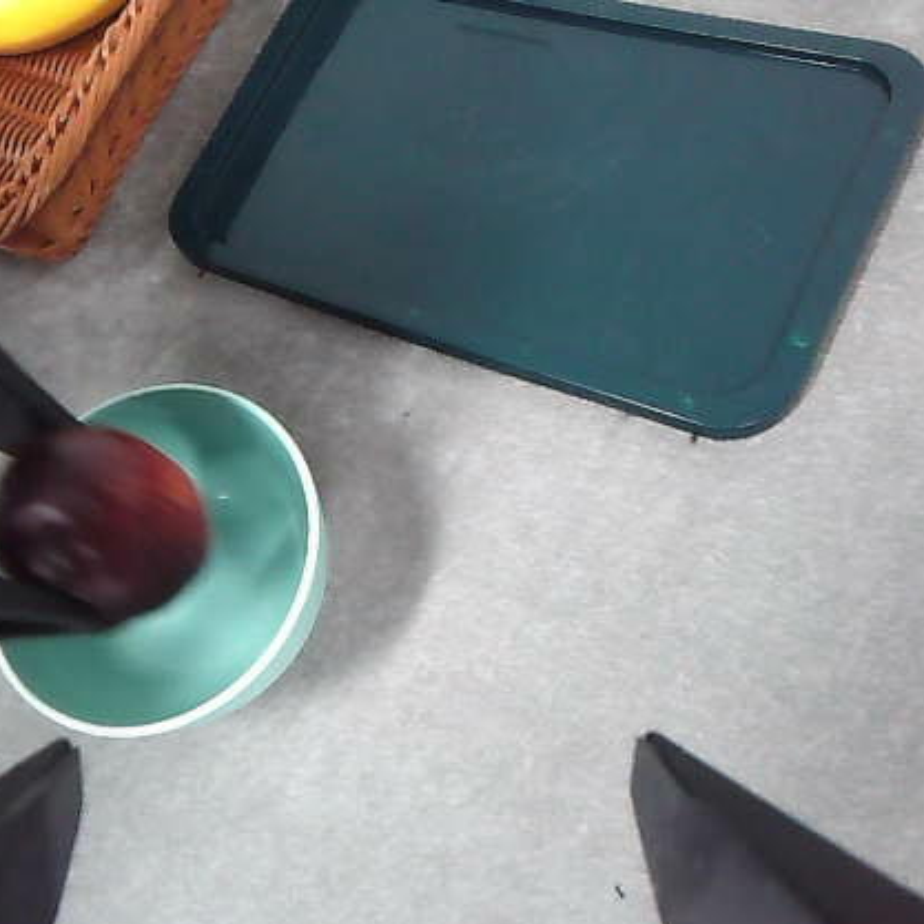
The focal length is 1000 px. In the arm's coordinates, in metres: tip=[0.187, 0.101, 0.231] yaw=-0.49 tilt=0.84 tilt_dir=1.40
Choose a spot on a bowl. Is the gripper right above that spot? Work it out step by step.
Bowl: pixel (262, 599)
Spot straight below the gripper: (576, 894)
Gap right in the picture ≈ -0.103 m
Gap up in the picture ≈ 0.100 m
Picture right, in the arm's axes = (cos(yaw), sin(yaw)) = (cos(-0.49), sin(-0.49)) = (0.882, -0.471)
Picture up, in the arm's axes = (-sin(yaw), cos(yaw)) = (0.471, 0.882)
Move = gap right * picture right + gap up * picture up = -0.103 * (0.882, -0.471) + 0.100 * (0.471, 0.882) = (-0.044, 0.137) m
New position = tip + move = (0.187, 0.101) + (-0.044, 0.137) = (0.143, 0.238) m
Length of the move = sqrt((-0.044)^2 + 0.137^2) = 0.144 m
Lined up (within 0.02 m)? 0.144 >= 0.02, so no
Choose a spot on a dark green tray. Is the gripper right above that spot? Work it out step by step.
Dark green tray: pixel (559, 200)
Spot straight below the gripper: (576, 894)
Gap right in the picture ≈ 0.014 m
Gap up in the picture ≈ 0.251 m
Picture right, in the arm's axes = (cos(yaw), sin(yaw)) = (cos(-0.49), sin(-0.49)) = (0.882, -0.471)
Picture up, in the arm's axes = (-sin(yaw), cos(yaw)) = (0.471, 0.882)
Move = gap right * picture right + gap up * picture up = 0.014 * (0.882, -0.471) + 0.251 * (0.471, 0.882) = (0.131, 0.215) m
New position = tip + move = (0.187, 0.101) + (0.131, 0.215) = (0.318, 0.316) m
Length of the move = sqrt(0.131^2 + 0.215^2) = 0.252 m
Lined up (within 0.02 m)? 0.252 >= 0.02, so no
